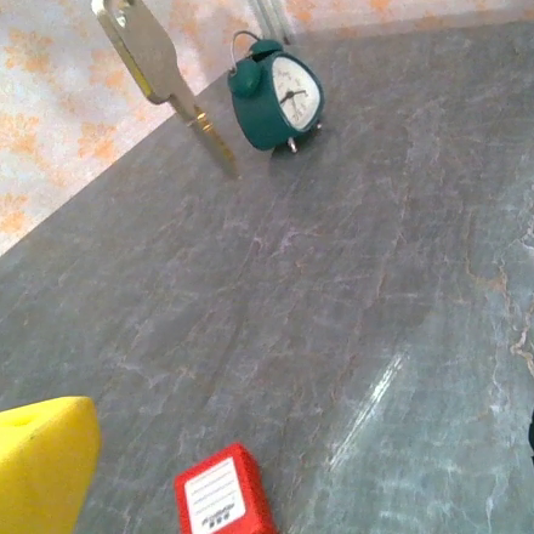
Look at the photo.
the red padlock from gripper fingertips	16.0 cm
